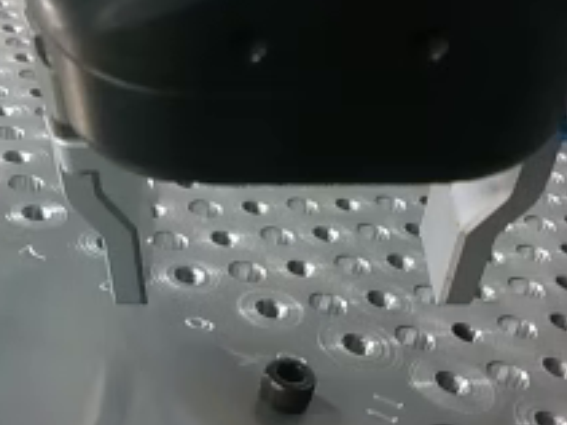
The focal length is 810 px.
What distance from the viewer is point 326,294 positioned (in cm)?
18.5

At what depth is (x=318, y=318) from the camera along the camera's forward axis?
17.5 centimetres

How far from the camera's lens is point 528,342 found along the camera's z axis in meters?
0.186

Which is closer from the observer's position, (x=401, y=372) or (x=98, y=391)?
(x=98, y=391)

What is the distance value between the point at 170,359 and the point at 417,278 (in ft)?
0.238

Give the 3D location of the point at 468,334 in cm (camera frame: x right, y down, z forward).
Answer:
(4.2, 2.8, 18.6)

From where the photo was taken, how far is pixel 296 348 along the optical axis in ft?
0.541

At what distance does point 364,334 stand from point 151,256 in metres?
0.049

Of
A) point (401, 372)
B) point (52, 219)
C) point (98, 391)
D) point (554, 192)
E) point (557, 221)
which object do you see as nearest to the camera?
point (98, 391)

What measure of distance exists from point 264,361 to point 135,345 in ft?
0.083

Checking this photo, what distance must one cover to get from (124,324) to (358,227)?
8.0 cm

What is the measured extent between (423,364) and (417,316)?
0.70 inches

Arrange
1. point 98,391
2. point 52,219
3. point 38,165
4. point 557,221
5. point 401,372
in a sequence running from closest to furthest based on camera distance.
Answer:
point 98,391
point 401,372
point 52,219
point 38,165
point 557,221

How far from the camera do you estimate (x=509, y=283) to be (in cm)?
20.9

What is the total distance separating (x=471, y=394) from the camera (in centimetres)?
16.5

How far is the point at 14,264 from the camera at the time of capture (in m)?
0.168

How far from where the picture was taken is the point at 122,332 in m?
0.157

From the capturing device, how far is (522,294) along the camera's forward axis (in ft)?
0.670

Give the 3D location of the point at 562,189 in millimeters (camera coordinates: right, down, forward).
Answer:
(89, -7, 269)

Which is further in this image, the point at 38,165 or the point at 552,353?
the point at 38,165

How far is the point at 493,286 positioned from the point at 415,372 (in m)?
0.047

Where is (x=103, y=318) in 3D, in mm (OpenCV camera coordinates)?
(-36, 21, 159)

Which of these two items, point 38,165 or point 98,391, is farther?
point 38,165
